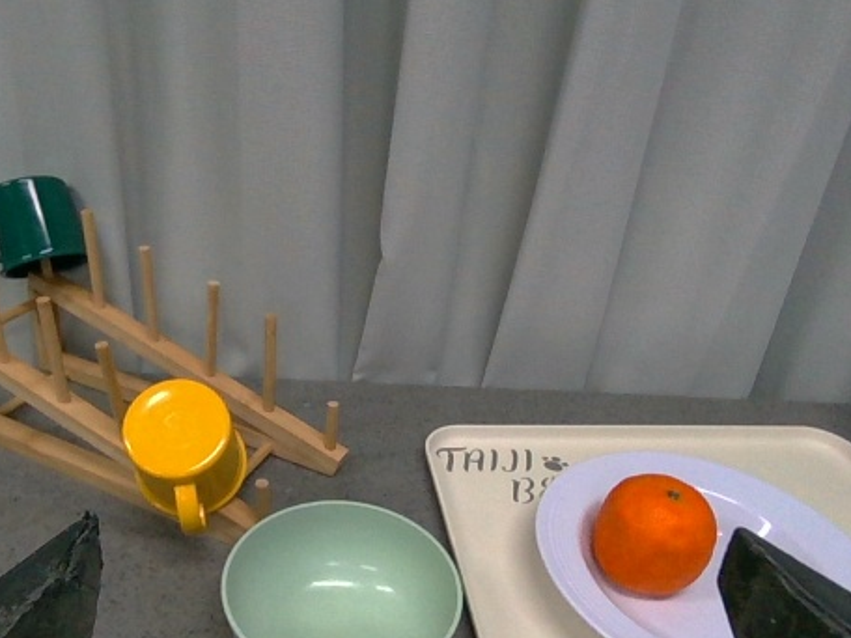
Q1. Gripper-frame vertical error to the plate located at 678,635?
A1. It's 291 mm down.

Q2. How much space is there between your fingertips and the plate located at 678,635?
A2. It's 442 mm.

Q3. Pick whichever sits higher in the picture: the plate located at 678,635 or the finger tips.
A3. The finger tips are higher in the picture.

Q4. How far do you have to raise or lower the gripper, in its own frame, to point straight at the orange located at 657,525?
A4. Move the gripper 223 mm down.

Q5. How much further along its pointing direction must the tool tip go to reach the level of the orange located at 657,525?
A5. 285 mm more.

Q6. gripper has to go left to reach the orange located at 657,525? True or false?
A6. false

